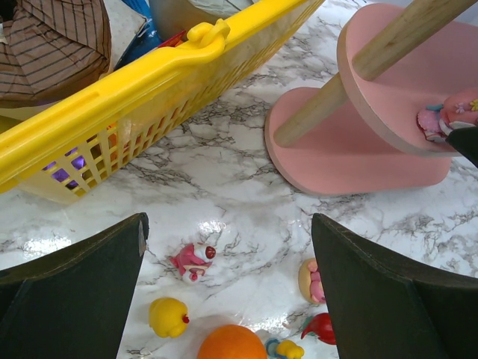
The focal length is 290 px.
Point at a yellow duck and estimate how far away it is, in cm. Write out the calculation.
Position in the image: (168, 312)
Edges: (169, 298), (169, 336)
Span in the image = 336 - 298 = 38 px
True span ≈ 3.6 cm
Depth = focal length · true span / span in the image = 290 · 3.6 / 38 = 27.5 cm
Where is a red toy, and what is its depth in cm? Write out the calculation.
Position in the image: (319, 325)
Edges: (318, 338), (323, 314)
Span in the image = √((323 - 318)² + (338 - 314)²) = 25 px
True span ≈ 2.9 cm
Depth = focal length · true span / span in the image = 290 · 2.9 / 25 = 33.6 cm
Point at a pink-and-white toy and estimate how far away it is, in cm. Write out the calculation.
Position in the image: (195, 258)
Edges: (184, 246), (204, 271)
Span in the image = √((204 - 184)² + (271 - 246)²) = 32 px
True span ≈ 3.6 cm
Depth = focal length · true span / span in the image = 290 · 3.6 / 32 = 32.6 cm
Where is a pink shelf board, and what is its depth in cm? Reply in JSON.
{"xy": [441, 67], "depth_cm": 32.9}
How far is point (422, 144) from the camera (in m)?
0.281
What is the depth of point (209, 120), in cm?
42.6
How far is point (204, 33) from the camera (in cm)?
16.1
